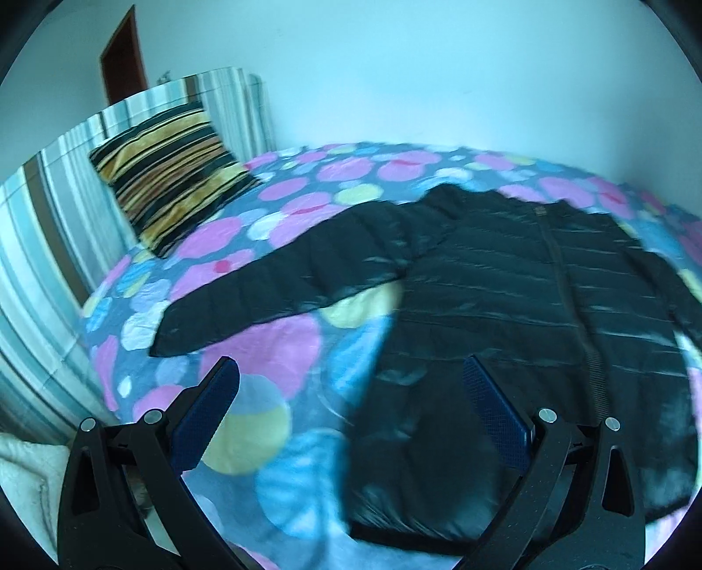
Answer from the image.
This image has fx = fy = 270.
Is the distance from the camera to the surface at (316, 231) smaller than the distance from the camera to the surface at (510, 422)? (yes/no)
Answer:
No.
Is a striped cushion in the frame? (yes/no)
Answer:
Yes.
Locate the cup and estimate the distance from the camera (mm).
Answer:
The camera can't see the cup from here.
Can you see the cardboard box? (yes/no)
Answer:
No.
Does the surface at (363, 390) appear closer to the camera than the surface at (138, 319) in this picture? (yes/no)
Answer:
Yes.
